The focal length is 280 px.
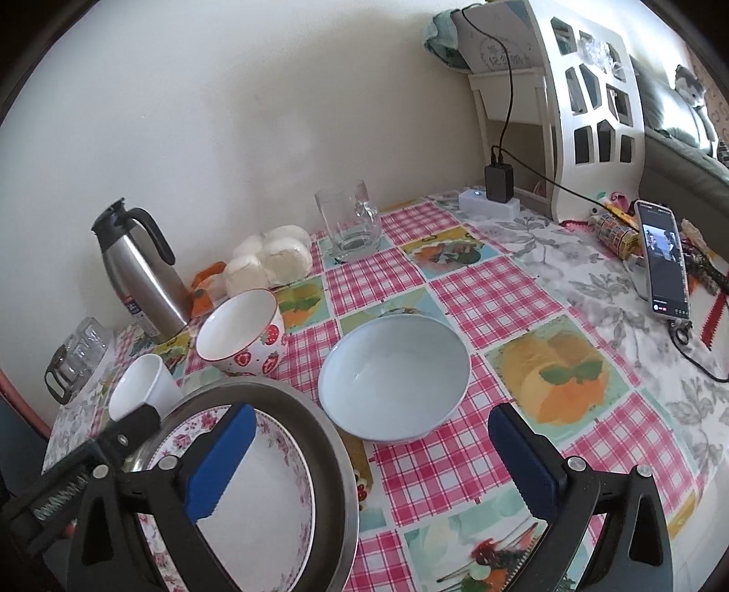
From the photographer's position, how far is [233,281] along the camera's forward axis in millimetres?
398

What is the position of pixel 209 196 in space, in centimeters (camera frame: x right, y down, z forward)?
(-34.5, -27.1, 49.1)

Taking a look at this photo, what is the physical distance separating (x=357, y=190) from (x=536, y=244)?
0.928 feet

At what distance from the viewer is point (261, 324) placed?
1.078ft

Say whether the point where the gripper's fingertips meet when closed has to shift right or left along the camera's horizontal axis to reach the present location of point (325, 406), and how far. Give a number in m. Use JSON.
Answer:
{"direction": "left", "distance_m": 0.032}

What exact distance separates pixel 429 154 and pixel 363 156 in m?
0.159

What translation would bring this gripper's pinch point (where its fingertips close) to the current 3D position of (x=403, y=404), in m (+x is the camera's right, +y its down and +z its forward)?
(0.026, 0.028, 0.079)

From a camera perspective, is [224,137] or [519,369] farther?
[224,137]

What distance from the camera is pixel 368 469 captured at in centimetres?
20.4

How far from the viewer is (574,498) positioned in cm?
4.6

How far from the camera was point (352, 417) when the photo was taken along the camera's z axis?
201mm

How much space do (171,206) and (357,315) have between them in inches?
20.11

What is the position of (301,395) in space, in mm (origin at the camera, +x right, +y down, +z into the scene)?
(-51, 56, 201)

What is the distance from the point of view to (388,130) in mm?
508

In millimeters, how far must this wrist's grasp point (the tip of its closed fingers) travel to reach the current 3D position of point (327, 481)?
70

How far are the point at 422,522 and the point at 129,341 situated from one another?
2.290 feet

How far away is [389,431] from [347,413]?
0.114 feet

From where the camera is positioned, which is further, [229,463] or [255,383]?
[255,383]

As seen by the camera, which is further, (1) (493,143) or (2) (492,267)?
(1) (493,143)

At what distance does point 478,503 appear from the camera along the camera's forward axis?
0.526 ft

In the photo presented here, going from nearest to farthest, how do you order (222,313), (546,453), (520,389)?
(546,453) → (520,389) → (222,313)

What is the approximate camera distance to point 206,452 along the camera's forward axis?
0.237 ft

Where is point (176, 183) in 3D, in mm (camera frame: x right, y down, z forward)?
(-419, -299, 447)

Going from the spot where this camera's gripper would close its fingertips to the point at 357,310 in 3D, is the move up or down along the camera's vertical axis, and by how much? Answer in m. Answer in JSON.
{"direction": "up", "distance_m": 0.049}

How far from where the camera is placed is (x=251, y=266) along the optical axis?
0.397 meters

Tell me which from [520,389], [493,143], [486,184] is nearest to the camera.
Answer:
[520,389]

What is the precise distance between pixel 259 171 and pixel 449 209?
1.308 feet
